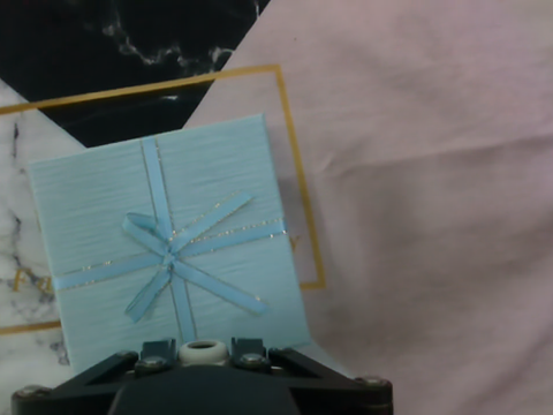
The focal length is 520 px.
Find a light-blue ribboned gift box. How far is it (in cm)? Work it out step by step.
Position in the image: (160, 206)
Edges: (53, 276), (283, 228)
Apparent span = sqrt((283 - 53)^2 + (276 - 228)^2) = 235 px
Physical span ≈ 15.2 cm
Depth = focal length * physical span / apparent span = 520 * 15.2 / 235 = 33.6 cm
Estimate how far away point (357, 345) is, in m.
0.407
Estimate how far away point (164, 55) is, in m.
0.395
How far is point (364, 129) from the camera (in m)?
0.404
